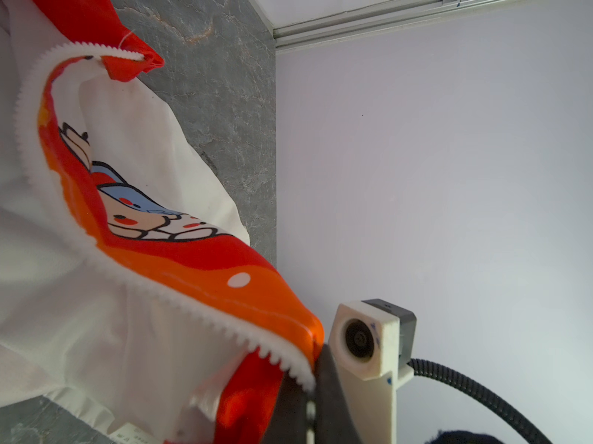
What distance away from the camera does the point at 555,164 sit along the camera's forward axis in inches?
17.54

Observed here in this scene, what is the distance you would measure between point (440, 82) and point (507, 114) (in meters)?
0.139

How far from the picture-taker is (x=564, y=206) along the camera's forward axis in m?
0.447

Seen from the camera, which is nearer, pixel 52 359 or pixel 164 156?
pixel 52 359

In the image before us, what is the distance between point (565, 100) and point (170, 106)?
654 mm

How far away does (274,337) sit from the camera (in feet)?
0.267

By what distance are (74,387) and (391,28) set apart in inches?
27.46

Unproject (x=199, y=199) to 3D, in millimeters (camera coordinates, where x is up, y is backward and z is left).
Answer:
(26, -316, 120)

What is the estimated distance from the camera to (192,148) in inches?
12.18

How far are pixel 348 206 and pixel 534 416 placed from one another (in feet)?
1.793

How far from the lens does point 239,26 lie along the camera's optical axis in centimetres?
41.9

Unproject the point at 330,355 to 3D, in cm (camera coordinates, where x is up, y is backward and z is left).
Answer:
(-4.2, -8.5, -1.2)

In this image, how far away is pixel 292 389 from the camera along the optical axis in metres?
0.071

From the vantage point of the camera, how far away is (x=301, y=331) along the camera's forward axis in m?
0.083

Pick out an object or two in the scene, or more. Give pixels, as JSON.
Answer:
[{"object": "zipper teeth", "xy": [190, 303]}]

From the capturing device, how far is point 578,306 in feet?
1.485

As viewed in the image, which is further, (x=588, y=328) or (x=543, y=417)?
(x=543, y=417)

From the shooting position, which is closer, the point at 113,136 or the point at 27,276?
the point at 27,276
